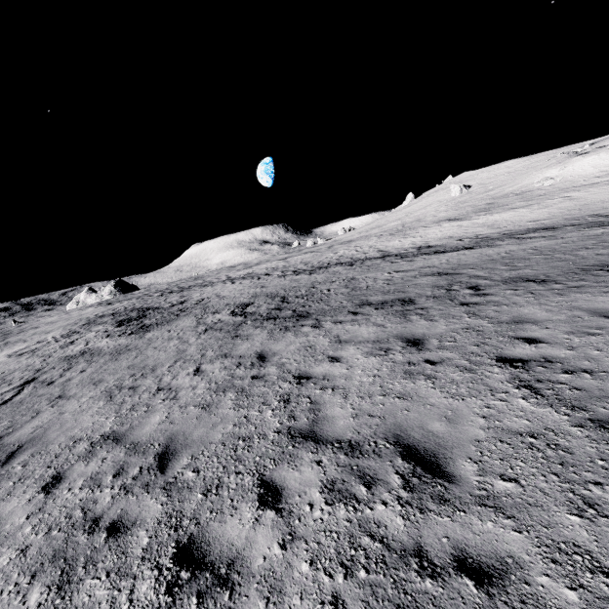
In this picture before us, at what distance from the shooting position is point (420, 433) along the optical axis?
4.39 meters

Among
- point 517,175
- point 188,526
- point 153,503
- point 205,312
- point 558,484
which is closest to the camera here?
point 558,484

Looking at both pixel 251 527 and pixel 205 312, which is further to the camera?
pixel 205 312

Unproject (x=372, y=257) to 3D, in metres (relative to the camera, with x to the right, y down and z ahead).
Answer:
(6.56, -4.57, 30.22)

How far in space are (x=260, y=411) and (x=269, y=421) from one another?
0.49 m

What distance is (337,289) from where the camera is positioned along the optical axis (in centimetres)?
1740

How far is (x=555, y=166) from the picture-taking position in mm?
42879

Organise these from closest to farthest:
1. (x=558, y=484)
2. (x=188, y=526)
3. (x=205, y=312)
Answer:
(x=558, y=484), (x=188, y=526), (x=205, y=312)

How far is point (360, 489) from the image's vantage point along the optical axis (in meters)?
3.69

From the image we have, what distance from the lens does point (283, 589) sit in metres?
2.81

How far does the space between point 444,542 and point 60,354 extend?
20.9 metres

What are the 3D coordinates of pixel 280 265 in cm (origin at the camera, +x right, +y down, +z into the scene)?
(-369, -594, 4815)

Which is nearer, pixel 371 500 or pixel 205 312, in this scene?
pixel 371 500

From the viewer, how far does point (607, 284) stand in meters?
8.47

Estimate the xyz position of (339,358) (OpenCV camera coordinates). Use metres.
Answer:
(0.86, 1.34, 7.72)

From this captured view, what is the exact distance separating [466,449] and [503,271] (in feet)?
35.8

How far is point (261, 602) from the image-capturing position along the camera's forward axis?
2.75m

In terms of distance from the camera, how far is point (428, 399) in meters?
5.16

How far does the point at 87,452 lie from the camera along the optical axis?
6.04 meters

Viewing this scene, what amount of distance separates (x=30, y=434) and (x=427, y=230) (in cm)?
3959

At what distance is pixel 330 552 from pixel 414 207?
7850 cm

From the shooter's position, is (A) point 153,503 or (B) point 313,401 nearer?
(A) point 153,503

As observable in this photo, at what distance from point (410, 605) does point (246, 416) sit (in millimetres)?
4036
